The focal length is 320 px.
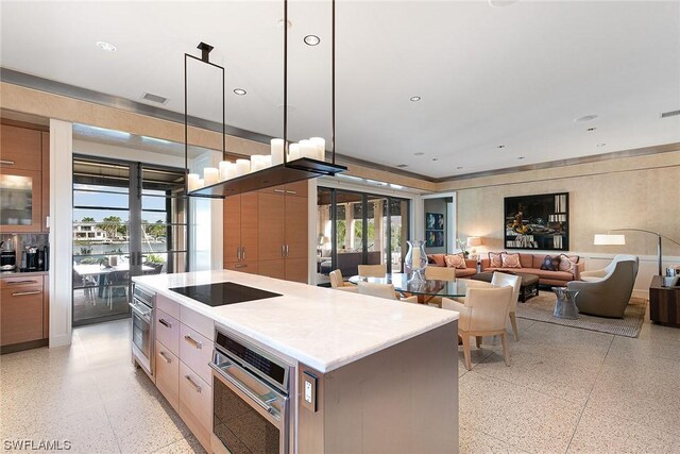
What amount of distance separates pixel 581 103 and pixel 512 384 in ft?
11.5

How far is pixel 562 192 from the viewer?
7.27 meters

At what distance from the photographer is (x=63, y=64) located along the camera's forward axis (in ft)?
10.1

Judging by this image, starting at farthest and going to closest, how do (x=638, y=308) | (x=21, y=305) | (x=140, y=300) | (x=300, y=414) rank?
1. (x=638, y=308)
2. (x=21, y=305)
3. (x=140, y=300)
4. (x=300, y=414)

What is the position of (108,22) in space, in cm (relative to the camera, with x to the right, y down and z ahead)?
(-182, -161, 250)

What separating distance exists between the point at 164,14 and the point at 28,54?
1.63 metres

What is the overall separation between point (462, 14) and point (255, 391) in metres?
2.84

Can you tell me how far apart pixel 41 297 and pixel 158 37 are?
3.11 m

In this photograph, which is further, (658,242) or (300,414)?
(658,242)

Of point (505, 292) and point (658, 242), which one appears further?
point (658, 242)

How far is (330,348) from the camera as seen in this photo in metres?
1.20

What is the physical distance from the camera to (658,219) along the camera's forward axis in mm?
6117

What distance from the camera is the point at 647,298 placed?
609cm

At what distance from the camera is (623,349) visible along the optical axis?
11.5ft

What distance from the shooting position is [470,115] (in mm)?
4363

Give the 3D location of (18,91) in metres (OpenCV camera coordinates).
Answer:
(-3.28, -1.38, 3.23)

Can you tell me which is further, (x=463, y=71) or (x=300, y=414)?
(x=463, y=71)

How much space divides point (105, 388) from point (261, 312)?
2.01 meters

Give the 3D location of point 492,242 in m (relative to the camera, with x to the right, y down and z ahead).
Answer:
(4.05, 0.42, 8.42)

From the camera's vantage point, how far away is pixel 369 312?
69.6 inches

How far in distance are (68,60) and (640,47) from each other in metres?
5.20

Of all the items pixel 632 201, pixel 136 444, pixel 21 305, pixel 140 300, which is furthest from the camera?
pixel 632 201

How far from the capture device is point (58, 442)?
204 centimetres
